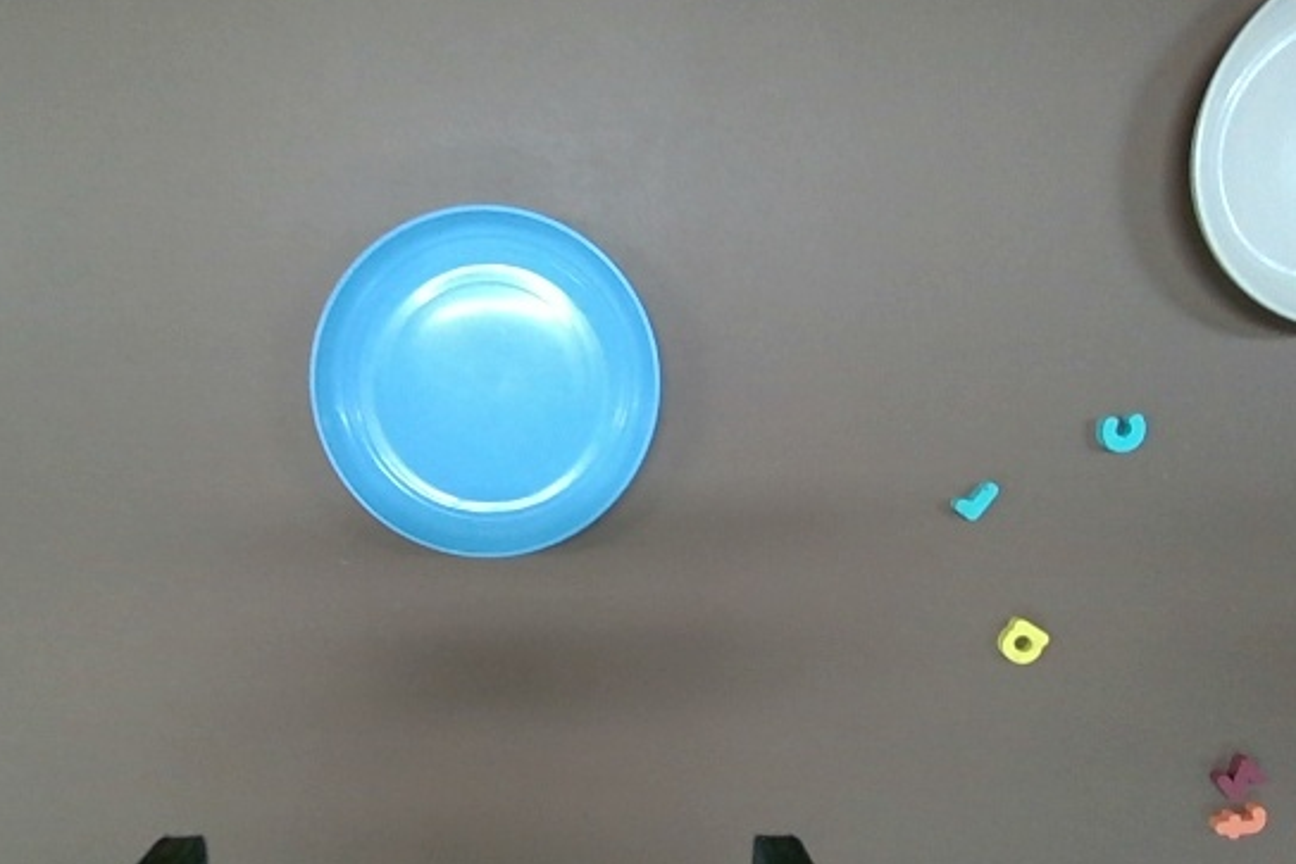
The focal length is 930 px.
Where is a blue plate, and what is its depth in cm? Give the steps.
Position in the image: (482, 355)
Edge pixels: (310, 382), (658, 382)
Span in pixels = 658 − 310 = 348 px
Real span ≈ 19.6 cm
Depth = focal length × real span ÷ span in pixels = 930 × 19.6 ÷ 348 = 52.4 cm
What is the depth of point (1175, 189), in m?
0.512
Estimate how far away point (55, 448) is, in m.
0.554
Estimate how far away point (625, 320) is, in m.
0.516
